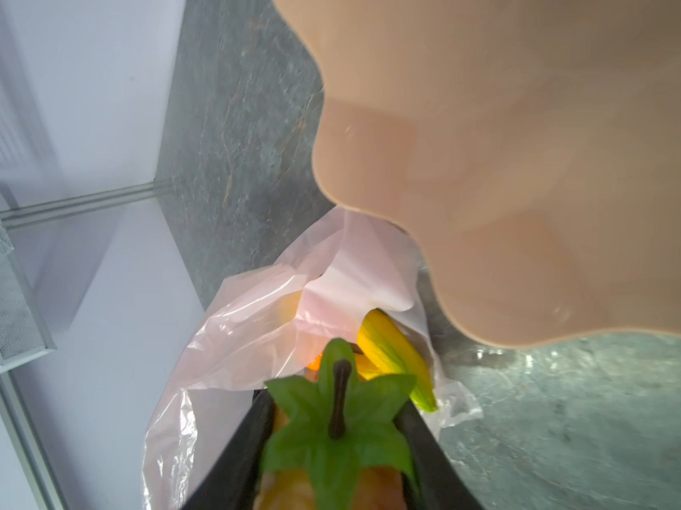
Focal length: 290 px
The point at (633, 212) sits 103mm from the camera.
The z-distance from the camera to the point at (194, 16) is 314mm.
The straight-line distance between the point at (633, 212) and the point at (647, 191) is 8mm.
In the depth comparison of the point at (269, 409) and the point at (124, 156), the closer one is the point at (269, 409).
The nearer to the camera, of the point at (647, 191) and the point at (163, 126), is the point at (647, 191).
